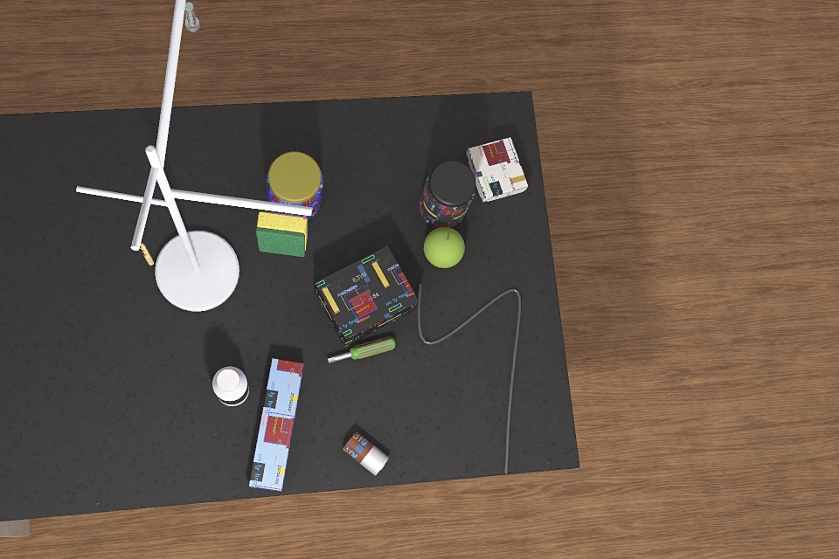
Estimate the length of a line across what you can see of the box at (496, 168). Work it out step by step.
Physical size ≈ 8.7 cm
Edges: (488, 143), (505, 196)
Size in pixels = √((505 - 488)² + (196 - 143)²) = 56 px
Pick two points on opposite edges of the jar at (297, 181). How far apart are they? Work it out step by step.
Physical size ≈ 8.3 cm
Edges: (269, 169), (322, 193)
Size in pixels = √((322 - 269)² + (193 - 169)²) = 58 px
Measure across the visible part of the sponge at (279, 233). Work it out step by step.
Physical size ≈ 5.9 cm
Edges: (256, 230), (306, 237)
Size in pixels = √((306 - 256)² + (237 - 230)²) = 50 px
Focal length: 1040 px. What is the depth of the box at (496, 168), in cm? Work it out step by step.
Distance = focal length · physical size / size in pixels = 1040 · 8.7 / 56 = 161.6 cm
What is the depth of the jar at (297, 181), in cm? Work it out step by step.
Distance = focal length · physical size / size in pixels = 1040 · 8.3 / 58 = 148.8 cm
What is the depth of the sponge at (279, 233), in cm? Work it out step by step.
Distance = focal length · physical size / size in pixels = 1040 · 5.9 / 50 = 122.7 cm
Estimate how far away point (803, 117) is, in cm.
240.1
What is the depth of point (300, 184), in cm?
149.6
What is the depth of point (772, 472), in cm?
219.3
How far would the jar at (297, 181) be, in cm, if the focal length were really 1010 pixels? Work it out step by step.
Distance = focal length · physical size / size in pixels = 1010 · 8.3 / 58 = 144.5 cm
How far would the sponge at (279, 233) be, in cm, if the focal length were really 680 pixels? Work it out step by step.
Distance = focal length · physical size / size in pixels = 680 · 5.9 / 50 = 80.2 cm
